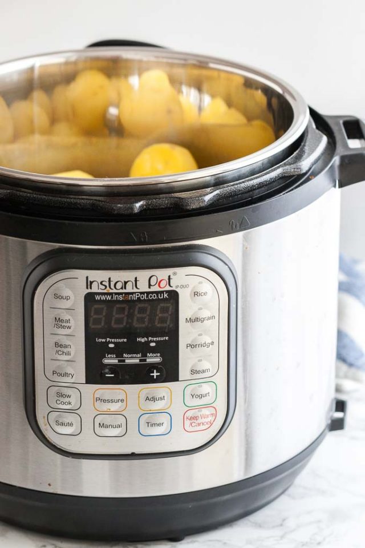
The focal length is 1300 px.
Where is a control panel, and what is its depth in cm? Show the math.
Location: (130, 358)
Endpoints: (34, 383), (229, 332)
Size in the image = sqrt((229 - 34)**2 + (383 - 332)**2) = 202 px
True size ~ 12.0 cm
Distance = focal length * true size / size in the image = 1300 * 12.0 / 202 = 77.2 cm
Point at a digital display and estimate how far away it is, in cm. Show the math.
Location: (132, 313)
Endpoints: (86, 316), (175, 309)
Size in the image = sqrt((175 - 86)**2 + (316 - 309)**2) = 89 px
True size ~ 5.2 cm
Distance = focal length * true size / size in the image = 1300 * 5.2 / 89 = 76.0 cm
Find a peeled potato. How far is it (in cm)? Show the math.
Location: (151, 105)
Endpoints: (129, 133), (169, 82)
Size in the image = sqrt((169 - 129)**2 + (133 - 82)**2) = 65 px
True size ~ 5.0 cm
Distance = focal length * true size / size in the image = 1300 * 5.0 / 65 = 100.0 cm
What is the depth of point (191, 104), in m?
1.003
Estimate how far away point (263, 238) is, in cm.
77.5
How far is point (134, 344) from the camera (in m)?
0.767
